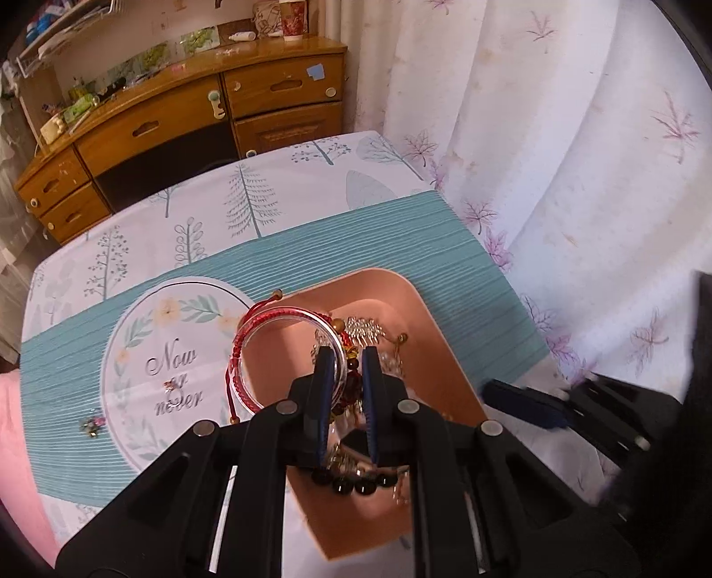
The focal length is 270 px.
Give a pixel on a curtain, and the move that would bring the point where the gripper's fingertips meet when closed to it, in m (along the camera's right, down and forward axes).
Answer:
[556, 134], offset (0.249, -0.211, 0.093)

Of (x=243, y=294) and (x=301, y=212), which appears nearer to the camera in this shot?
(x=243, y=294)

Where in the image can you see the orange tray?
(445, 355)

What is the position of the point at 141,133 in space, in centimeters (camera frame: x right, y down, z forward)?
(-58.1, -40.9, 51.2)

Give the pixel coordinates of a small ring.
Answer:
(175, 390)

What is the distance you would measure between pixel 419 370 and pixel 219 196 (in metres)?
0.296

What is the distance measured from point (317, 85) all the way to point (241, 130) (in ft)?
0.838

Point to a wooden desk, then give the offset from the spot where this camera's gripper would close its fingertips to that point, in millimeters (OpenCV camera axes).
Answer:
(178, 119), offset (-468, -473, 414)

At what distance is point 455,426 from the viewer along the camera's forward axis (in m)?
0.070

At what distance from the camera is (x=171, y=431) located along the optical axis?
0.165 meters

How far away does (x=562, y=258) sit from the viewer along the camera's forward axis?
0.262 m

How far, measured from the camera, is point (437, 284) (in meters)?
0.248

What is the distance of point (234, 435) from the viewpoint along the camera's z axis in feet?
0.230

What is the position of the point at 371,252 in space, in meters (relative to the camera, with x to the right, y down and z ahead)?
(0.022, -0.026, 0.264)

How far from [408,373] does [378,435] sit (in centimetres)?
13.8

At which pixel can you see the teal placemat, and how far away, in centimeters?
[356, 231], 27.6 centimeters

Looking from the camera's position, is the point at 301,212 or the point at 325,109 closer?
the point at 301,212

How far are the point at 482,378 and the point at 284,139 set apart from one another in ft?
2.681

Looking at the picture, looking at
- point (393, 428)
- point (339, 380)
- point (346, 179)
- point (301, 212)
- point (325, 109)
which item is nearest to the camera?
point (393, 428)

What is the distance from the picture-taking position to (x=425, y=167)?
23.66 inches

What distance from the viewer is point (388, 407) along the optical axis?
0.266 ft

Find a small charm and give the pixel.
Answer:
(91, 424)

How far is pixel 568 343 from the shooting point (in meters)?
0.323
